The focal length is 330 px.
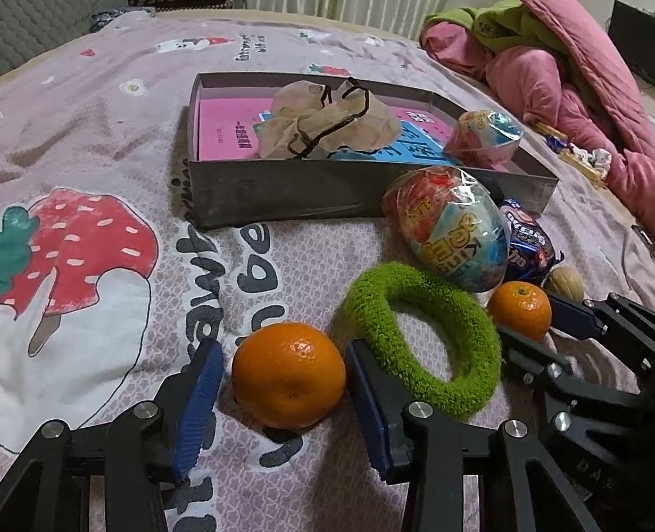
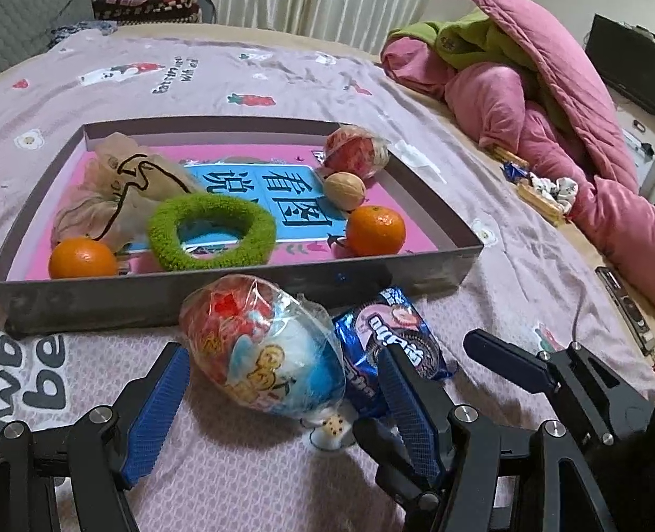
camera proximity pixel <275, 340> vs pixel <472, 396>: pixel <275, 340>
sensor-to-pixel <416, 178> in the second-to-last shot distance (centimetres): 16.2
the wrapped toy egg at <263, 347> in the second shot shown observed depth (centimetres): 11.0
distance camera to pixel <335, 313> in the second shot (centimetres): 18.8
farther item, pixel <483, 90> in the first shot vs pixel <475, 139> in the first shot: pixel <483, 90> in the first shot
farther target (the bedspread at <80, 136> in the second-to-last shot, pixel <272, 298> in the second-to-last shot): bedspread at <80, 136> in the second-to-last shot
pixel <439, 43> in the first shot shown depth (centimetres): 86.3
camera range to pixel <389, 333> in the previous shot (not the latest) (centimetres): 11.8
